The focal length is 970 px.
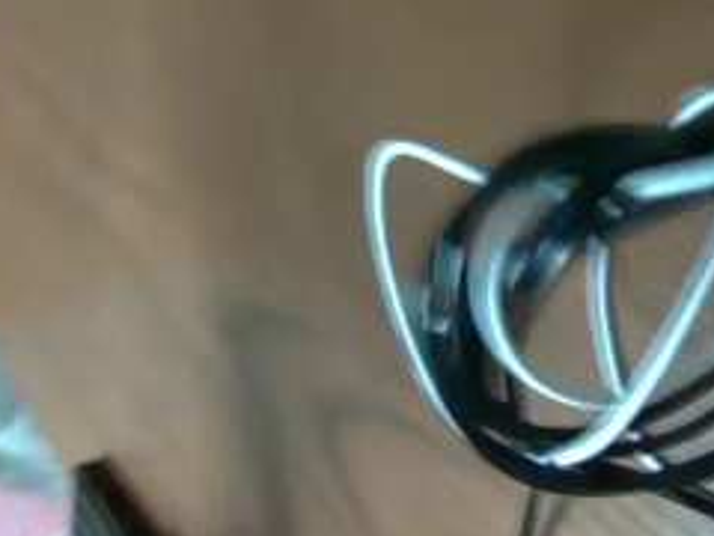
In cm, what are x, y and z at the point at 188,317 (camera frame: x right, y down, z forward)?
(-8.6, 2.7, 53.8)

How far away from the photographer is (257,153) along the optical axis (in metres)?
0.459

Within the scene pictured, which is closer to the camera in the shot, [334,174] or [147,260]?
[334,174]

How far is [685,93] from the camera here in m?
0.254

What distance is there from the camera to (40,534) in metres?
1.135

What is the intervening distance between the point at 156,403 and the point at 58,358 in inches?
6.88

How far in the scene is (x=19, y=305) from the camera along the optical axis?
0.800 m

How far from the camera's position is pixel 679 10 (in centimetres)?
25.4

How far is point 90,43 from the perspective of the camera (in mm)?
622

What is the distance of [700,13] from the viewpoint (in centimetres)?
24.8

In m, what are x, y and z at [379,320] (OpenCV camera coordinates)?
(0.010, 0.021, 0.388)

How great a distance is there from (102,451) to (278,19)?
35.9 cm

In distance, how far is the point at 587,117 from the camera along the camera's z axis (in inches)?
11.24

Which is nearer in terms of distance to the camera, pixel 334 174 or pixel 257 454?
pixel 334 174

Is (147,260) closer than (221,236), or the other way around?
(221,236)

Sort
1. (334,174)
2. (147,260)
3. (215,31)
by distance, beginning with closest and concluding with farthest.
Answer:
(334,174)
(215,31)
(147,260)

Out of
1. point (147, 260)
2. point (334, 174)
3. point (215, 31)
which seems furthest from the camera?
point (147, 260)

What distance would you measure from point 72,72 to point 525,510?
449 millimetres

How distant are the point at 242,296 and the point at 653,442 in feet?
0.863

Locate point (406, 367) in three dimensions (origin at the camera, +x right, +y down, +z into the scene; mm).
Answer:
(20, 39, 374)

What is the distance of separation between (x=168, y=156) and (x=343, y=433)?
20.2 centimetres

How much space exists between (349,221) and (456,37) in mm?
97

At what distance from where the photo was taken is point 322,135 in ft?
1.348
